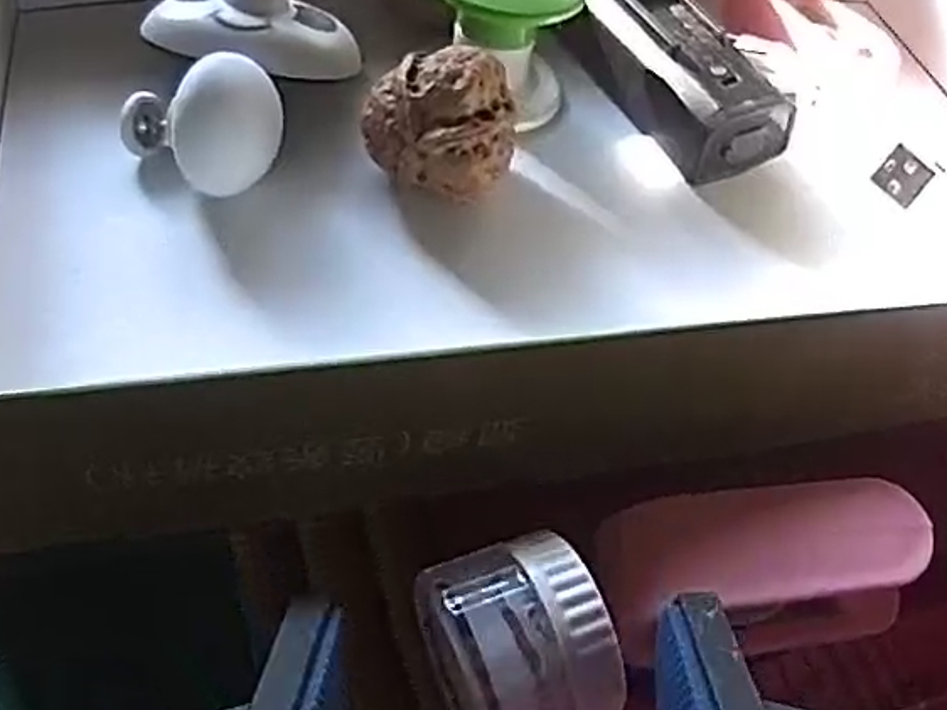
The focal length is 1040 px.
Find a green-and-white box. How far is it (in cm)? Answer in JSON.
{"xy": [504, 380], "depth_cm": 13.4}
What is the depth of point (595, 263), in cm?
19.5
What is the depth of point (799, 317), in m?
0.142
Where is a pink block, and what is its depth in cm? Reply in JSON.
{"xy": [774, 548], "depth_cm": 13.7}
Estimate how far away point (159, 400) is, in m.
0.119
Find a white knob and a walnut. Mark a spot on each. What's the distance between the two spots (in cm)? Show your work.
White knob: at (218, 118), depth: about 17.2 cm
Walnut: at (445, 110), depth: about 17.9 cm
Gap across the image: about 3.9 cm
Depth gap = 17.9 - 17.2 = 0.7 cm
Total distance = sqrt(gap across the image^2 + depth gap^2) = sqrt(3.9^2 + 0.7^2) = 4.0 cm
